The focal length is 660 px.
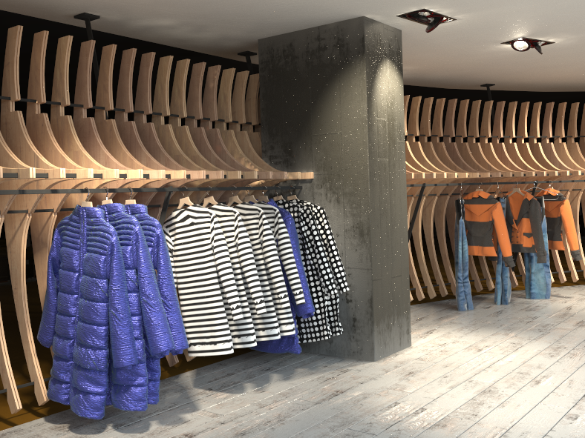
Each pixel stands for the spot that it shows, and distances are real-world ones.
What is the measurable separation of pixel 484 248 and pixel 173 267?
4.20 m

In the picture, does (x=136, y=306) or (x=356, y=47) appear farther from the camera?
(x=356, y=47)

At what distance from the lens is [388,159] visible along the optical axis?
217 inches

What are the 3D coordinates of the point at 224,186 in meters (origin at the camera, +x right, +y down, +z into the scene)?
(-0.56, -0.27, 5.43)

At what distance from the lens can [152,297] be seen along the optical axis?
3840 mm

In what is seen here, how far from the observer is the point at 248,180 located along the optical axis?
551cm

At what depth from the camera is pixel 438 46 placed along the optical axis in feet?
20.9

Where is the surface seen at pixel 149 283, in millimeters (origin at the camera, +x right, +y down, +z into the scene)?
(-830, 374, 3847)

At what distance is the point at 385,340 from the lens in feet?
17.9

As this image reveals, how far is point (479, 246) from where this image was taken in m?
7.66

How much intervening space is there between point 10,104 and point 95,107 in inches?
25.4

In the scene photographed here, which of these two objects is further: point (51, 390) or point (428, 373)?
point (428, 373)

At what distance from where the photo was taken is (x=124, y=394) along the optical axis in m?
3.85

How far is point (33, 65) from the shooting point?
4449 mm

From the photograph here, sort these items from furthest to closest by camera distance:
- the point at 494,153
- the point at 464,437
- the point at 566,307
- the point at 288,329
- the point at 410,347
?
the point at 494,153 > the point at 566,307 > the point at 410,347 > the point at 288,329 > the point at 464,437

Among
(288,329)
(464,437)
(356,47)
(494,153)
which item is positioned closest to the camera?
(464,437)

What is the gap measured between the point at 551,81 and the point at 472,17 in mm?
3877

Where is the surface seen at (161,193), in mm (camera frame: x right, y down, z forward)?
(-1009, -195, 5085)

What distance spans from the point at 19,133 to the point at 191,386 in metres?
2.12

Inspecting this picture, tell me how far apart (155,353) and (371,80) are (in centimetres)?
280

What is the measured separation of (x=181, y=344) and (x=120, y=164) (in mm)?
1348

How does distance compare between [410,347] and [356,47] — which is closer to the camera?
[356,47]

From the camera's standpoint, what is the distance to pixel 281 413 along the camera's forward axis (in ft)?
13.5
